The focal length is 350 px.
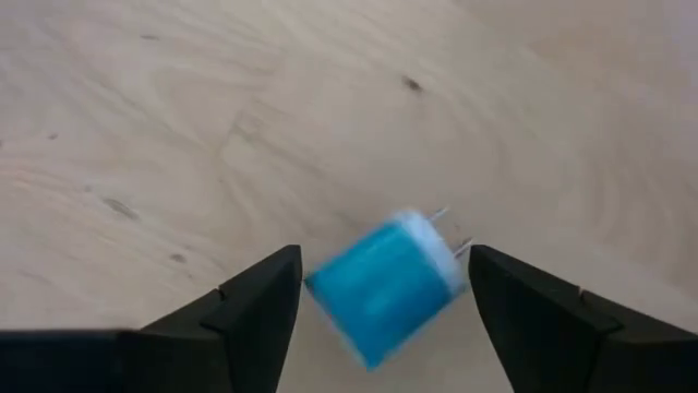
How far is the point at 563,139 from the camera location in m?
0.126

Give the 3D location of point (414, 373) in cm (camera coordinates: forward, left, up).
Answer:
(11.8, -2.2, -5.9)

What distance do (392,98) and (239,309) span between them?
91 millimetres

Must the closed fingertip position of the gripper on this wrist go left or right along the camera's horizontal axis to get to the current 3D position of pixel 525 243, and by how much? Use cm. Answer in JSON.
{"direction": "right", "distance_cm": 5.0}

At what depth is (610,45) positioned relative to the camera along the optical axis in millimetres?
129

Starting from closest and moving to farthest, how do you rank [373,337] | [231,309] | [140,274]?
[231,309]
[373,337]
[140,274]

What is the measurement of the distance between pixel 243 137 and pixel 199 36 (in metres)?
0.042

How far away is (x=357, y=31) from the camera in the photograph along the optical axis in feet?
0.425

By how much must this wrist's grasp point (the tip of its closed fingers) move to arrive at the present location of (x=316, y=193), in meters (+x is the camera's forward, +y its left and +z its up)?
(0.015, 0.022, 0.020)

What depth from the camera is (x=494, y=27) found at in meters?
0.130

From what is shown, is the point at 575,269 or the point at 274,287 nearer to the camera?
the point at 274,287

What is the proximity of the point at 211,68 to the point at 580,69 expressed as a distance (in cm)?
13.5

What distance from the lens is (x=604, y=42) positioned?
0.129 meters

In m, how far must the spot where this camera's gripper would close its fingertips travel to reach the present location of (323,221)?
0.026

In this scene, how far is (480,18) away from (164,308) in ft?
0.503

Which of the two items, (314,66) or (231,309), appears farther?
(314,66)

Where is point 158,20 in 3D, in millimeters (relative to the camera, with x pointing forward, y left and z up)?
(130, 71, 65)

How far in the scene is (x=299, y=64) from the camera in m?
0.128

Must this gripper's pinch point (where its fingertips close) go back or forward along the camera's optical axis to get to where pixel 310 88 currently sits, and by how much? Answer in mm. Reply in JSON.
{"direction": "forward", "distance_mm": 18}

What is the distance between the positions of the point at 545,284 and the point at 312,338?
0.247 feet

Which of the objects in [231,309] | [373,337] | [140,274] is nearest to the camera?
[231,309]

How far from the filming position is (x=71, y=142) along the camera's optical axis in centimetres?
12.5

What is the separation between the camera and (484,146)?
0.125m

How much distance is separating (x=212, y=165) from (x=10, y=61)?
0.277ft

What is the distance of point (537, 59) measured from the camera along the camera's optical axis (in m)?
0.129

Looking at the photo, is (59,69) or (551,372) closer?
(551,372)

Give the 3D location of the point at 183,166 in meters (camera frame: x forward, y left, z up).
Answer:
(0.125, 0.059, 0.011)
